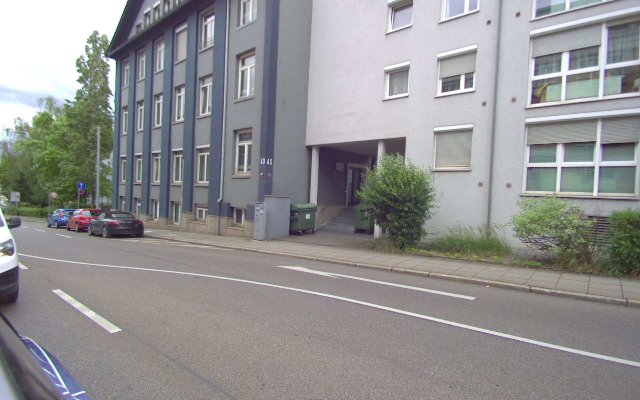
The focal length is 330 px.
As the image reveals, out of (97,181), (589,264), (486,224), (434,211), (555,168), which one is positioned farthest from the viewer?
(97,181)

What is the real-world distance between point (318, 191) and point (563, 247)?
38.0 feet

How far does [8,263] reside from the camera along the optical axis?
473cm

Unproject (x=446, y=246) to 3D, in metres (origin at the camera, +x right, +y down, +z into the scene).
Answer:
(4.11, 1.46, 10.39)

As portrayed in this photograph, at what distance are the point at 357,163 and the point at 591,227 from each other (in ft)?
44.1

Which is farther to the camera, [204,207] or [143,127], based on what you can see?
[143,127]

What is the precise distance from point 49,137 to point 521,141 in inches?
2020

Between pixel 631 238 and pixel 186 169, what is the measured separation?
63.0ft

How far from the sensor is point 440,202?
40.7 feet

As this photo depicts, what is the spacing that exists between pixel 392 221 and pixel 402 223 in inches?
18.6

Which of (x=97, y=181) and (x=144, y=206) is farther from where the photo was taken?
(x=97, y=181)

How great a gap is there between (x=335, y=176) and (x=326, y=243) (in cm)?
654

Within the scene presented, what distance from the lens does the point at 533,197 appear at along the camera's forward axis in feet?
34.4

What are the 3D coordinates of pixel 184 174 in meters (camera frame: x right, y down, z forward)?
(-7.73, -1.42, 19.72)

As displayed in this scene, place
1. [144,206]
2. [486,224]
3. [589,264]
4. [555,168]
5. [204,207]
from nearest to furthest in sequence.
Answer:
[589,264] → [555,168] → [486,224] → [204,207] → [144,206]

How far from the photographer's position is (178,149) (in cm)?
2087

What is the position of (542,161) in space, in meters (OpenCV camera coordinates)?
(7.22, -1.15, 10.56)

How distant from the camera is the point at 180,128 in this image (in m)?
20.6

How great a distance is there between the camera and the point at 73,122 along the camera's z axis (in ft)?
115

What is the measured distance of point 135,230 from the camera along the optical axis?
17154mm

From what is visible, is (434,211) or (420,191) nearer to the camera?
(420,191)

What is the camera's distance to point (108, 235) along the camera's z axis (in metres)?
16.7

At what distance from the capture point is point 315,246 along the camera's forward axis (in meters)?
12.6
